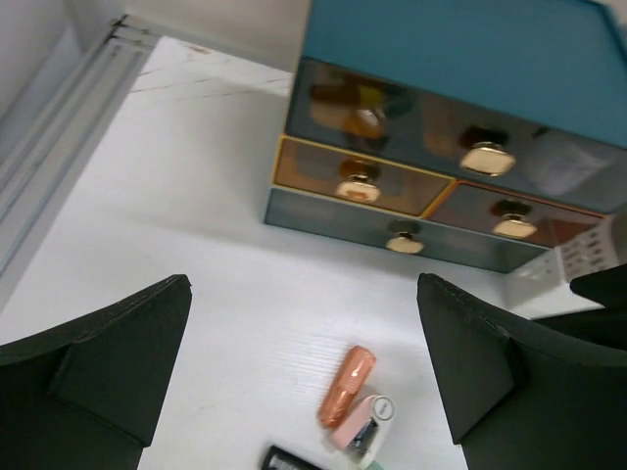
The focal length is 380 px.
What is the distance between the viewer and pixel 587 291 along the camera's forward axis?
1.007 feet

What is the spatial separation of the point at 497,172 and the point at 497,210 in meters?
0.075

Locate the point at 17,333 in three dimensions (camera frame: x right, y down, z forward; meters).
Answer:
(-0.271, 0.084, 0.344)

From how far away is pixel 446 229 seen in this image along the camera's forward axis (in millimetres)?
418

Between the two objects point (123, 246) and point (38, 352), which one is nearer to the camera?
point (38, 352)

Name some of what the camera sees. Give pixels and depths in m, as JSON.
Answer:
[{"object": "teal box", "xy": [451, 49], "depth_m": 0.303}, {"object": "desk", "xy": [196, 245], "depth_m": 0.423}, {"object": "orange capsule", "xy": [347, 385], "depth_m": 0.379}]

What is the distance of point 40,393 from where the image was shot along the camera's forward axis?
7.0cm

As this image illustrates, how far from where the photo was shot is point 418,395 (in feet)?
1.324

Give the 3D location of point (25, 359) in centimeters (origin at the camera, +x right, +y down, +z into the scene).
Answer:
(-5.3, 2.2, 7.0)

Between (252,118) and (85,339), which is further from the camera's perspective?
(252,118)

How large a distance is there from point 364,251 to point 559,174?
22.0 cm

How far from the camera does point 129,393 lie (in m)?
0.103

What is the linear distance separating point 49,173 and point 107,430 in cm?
44.3

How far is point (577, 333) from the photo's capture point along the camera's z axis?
0.811ft

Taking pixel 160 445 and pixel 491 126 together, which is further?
pixel 160 445

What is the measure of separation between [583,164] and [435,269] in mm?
209

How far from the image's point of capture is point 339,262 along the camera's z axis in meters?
0.456

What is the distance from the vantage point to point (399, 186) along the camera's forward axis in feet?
1.188
